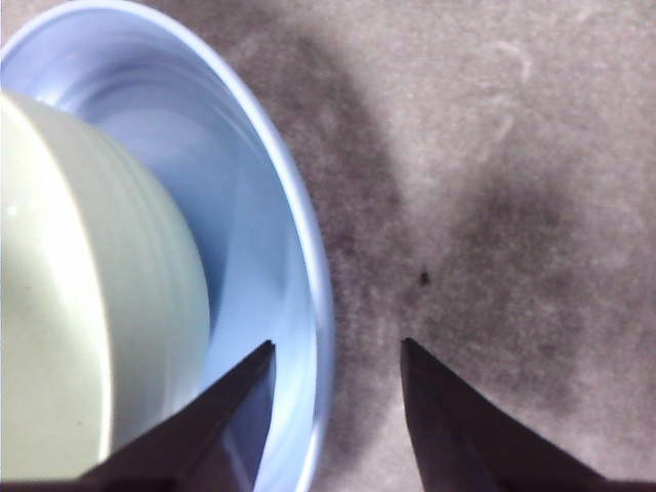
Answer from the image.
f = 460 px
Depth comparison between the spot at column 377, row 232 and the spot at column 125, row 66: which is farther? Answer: the spot at column 125, row 66
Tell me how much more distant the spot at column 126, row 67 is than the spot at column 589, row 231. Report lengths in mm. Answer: 60 millimetres
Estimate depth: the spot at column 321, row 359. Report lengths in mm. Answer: 119 millimetres
